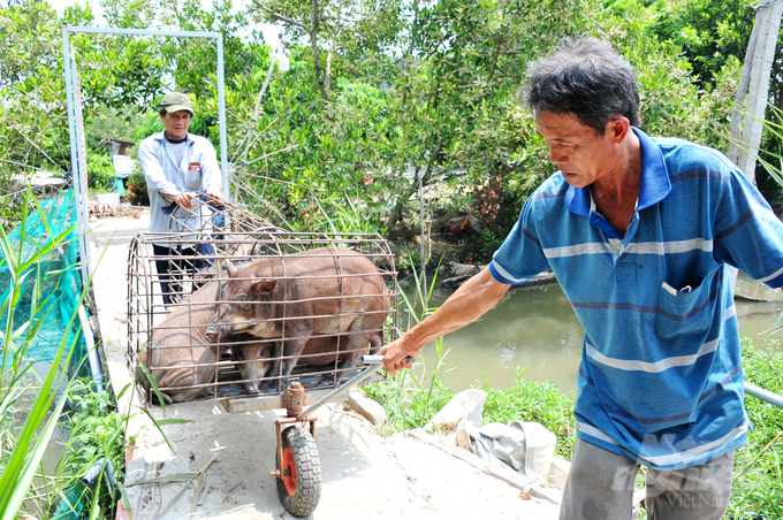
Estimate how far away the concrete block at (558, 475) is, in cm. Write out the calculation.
Opposite edges: (562, 458), (553, 487)
True size ≈ 18.9 cm
Size in the image = √((562 − 553)² + (487 − 458)²) = 30 px
Focal length ≈ 550 px
Distance from the camera = focal length × true size / size in the image = 550 × 18.9 / 30 = 346.5 cm
